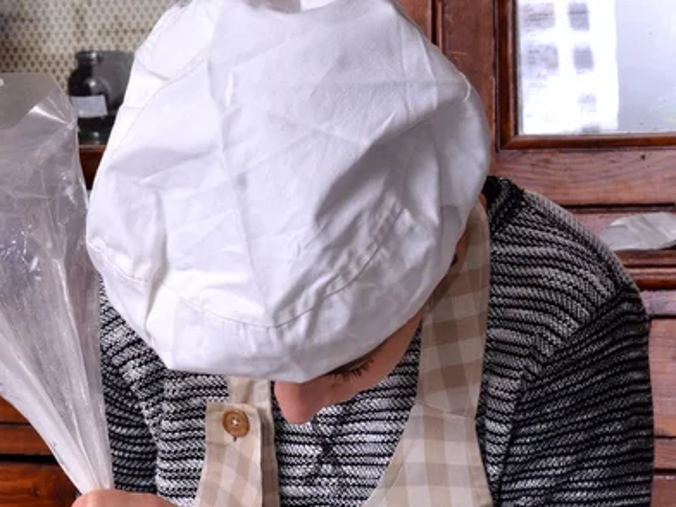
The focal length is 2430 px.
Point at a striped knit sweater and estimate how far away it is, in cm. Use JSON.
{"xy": [530, 475], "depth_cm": 186.5}
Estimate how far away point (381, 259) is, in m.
1.626
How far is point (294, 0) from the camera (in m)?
1.664
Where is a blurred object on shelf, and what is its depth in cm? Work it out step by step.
Location: (99, 90)
Endpoints: (88, 142), (106, 50)
Span in the image = √((106 - 88)² + (142 - 50)²) = 94 px
Real span ≈ 11.4 cm
Depth = focal length × real span / span in the image = 2430 × 11.4 / 94 = 294.7 cm
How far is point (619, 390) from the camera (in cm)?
188.2
